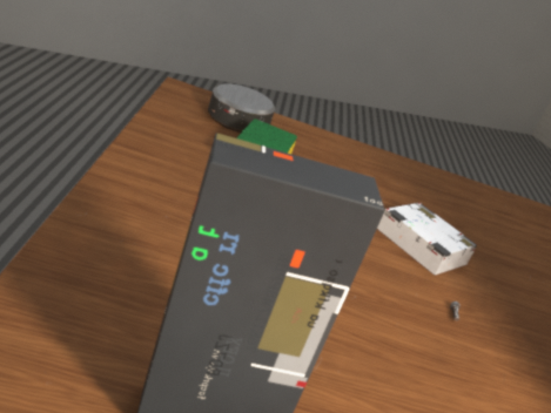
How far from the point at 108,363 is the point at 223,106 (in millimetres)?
451

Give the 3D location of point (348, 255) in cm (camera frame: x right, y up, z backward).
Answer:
(3.8, -2.6, -33.4)

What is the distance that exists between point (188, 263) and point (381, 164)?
59.2cm

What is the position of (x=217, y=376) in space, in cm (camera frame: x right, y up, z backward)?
(-3.4, -10.0, -37.5)

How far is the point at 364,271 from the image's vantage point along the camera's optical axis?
0.632m

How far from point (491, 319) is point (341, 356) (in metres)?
0.200

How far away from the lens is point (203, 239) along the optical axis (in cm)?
32.9

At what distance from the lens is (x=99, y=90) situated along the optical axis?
284.0 cm

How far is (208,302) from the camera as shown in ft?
1.143

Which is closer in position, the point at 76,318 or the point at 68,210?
the point at 76,318

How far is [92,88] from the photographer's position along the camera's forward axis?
9.313 feet

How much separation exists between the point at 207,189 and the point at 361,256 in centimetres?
8.8

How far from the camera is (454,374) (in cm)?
53.3

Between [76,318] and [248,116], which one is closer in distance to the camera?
[76,318]

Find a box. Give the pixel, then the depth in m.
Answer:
(427, 237), 0.675 m

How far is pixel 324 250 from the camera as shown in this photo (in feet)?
1.091

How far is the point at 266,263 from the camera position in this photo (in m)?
0.336
